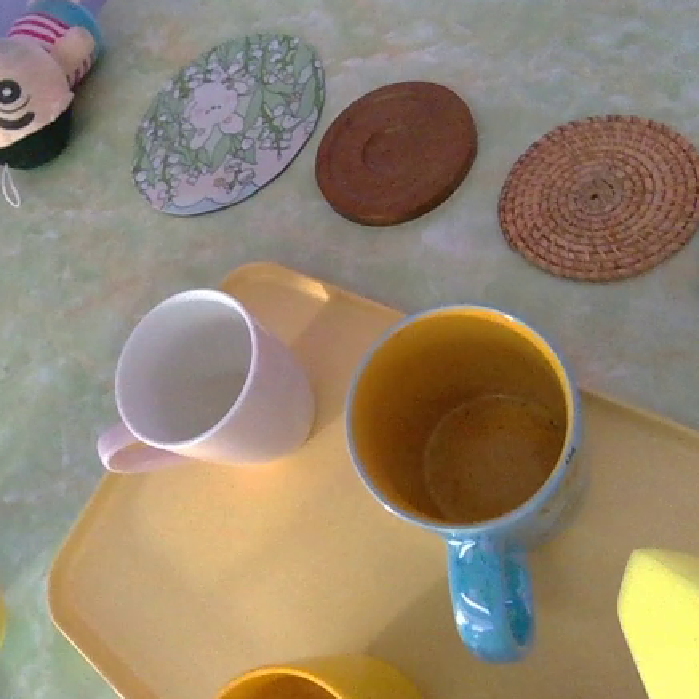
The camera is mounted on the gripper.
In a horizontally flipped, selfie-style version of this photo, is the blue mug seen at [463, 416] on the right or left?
left
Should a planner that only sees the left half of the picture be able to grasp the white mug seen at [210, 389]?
yes
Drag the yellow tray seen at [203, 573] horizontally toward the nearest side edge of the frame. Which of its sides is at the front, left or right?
left
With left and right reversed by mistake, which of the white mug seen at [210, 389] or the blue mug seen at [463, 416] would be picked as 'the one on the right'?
the white mug
